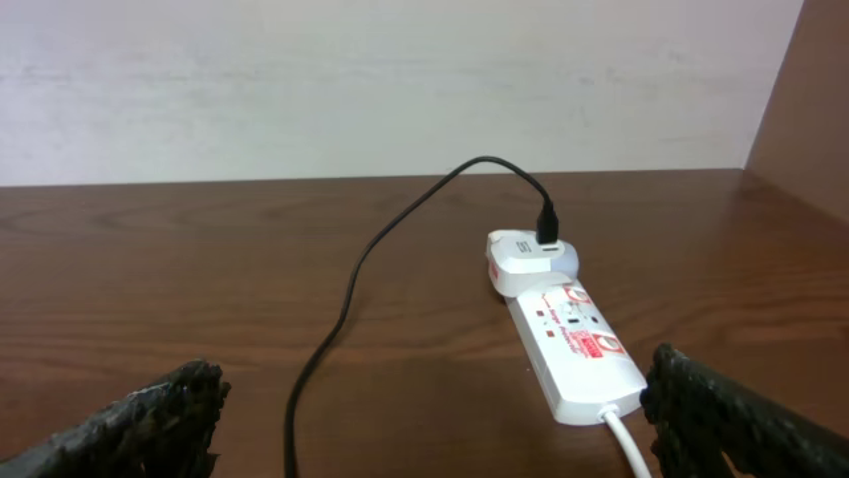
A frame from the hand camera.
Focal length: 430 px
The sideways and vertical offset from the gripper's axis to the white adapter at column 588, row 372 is 10.9 centimetres right and 12.7 centimetres down.
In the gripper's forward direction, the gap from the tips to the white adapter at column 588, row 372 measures 14.8 centimetres.
